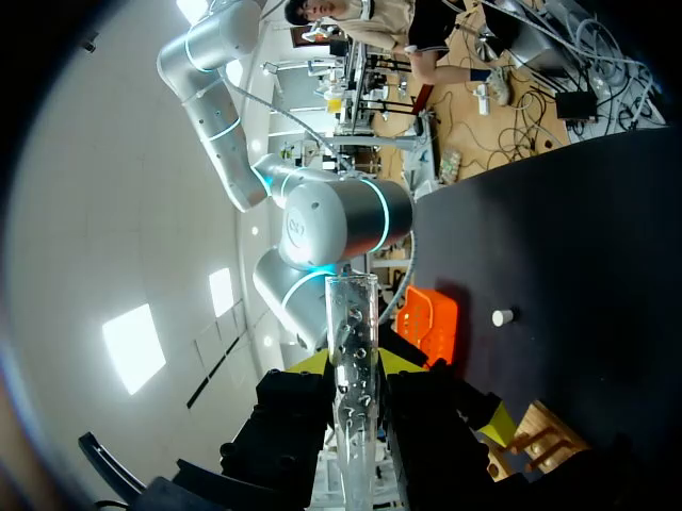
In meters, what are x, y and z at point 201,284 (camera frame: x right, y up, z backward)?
(-1.849, -0.223, -2.338)

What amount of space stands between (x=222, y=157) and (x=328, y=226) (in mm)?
380

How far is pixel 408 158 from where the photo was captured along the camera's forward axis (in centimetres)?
222.1

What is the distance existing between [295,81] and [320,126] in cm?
157.6

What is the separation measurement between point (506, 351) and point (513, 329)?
3.7cm

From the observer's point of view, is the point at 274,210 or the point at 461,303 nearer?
the point at 461,303

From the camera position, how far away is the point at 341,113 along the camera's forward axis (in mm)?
4121

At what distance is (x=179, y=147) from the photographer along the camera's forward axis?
165.4cm

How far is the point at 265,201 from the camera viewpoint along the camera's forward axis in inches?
192.47

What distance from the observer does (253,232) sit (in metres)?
4.044

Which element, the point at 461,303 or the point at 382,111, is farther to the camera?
the point at 382,111

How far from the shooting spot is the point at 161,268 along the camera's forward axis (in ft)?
5.165

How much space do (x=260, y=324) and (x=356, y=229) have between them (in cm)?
452.3

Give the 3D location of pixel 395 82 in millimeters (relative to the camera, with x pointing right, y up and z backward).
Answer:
(653, 2778, -2527)

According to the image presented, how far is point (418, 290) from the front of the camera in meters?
0.476

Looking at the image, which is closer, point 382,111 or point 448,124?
point 448,124

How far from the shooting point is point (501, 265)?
0.284 meters

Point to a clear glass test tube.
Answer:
(353, 319)
